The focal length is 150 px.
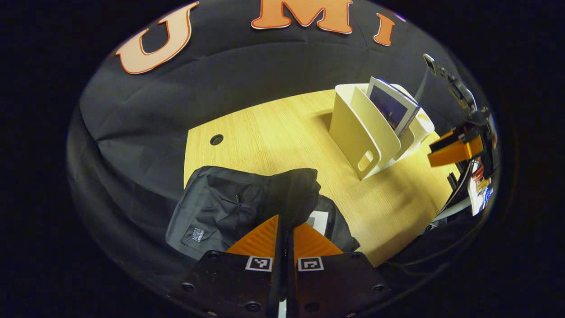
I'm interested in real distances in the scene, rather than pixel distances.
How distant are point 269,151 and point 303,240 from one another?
40.8 cm

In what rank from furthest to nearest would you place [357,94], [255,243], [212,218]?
[357,94]
[212,218]
[255,243]

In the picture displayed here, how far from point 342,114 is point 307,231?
14.93 inches

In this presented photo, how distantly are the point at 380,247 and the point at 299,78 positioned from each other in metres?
0.777

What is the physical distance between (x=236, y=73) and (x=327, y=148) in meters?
0.453

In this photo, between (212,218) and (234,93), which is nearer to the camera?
(212,218)

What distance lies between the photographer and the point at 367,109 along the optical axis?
0.366 metres

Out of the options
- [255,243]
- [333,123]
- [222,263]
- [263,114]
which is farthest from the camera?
[263,114]

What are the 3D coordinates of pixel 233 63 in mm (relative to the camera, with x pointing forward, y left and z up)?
(377, 168, 379)

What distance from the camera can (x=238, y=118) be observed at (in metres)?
0.598

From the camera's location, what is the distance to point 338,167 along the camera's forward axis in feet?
1.423

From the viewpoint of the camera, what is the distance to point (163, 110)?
1.339 ft

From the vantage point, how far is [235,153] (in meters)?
0.492

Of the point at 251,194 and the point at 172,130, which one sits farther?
the point at 172,130

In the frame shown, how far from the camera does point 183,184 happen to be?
47.1 centimetres

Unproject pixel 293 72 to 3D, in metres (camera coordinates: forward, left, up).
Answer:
(0.498, -0.046, 0.410)

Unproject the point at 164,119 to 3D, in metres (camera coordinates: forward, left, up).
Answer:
(0.448, 0.510, 0.198)

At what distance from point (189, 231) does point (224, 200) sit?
0.142 meters

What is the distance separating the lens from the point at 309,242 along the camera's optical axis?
9.1cm

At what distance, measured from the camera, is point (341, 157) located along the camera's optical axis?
45.2cm

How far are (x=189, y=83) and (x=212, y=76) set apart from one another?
0.300 ft

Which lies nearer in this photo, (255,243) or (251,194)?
(255,243)

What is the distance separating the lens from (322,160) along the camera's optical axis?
0.452m
